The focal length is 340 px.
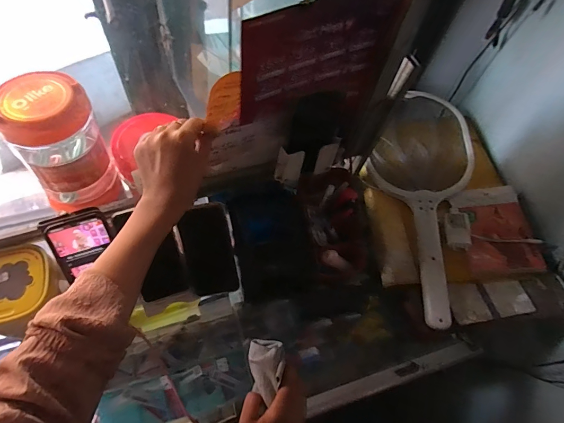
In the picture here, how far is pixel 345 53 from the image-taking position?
17.17 inches

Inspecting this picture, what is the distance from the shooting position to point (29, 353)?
0.286 metres

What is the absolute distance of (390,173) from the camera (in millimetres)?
676

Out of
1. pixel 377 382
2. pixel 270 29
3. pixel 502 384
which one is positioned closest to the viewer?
pixel 270 29

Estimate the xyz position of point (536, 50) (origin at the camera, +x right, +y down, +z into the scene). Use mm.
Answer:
(420, -268, 605)

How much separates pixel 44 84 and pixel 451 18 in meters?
0.796

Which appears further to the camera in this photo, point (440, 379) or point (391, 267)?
point (440, 379)

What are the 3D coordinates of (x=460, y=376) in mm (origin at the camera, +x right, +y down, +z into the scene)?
(423, 394, 855)

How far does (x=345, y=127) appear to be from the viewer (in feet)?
1.768

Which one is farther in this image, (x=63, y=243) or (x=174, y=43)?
(x=174, y=43)

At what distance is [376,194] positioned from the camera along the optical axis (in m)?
0.673

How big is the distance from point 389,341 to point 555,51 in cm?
56.2

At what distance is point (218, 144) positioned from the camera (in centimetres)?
47.5

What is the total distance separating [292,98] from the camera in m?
0.460

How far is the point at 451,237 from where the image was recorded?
596 millimetres

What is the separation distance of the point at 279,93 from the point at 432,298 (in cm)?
39.2

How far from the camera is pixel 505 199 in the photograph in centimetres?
64.1

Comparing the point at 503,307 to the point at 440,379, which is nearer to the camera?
the point at 503,307

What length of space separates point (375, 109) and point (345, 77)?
0.297ft

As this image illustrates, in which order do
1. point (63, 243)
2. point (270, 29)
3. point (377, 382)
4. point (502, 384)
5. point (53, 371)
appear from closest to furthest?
point (53, 371) → point (270, 29) → point (63, 243) → point (377, 382) → point (502, 384)

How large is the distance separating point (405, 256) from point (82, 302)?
0.498 m

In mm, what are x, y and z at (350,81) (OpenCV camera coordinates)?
(93, -180, 481)

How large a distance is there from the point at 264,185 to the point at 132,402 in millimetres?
457
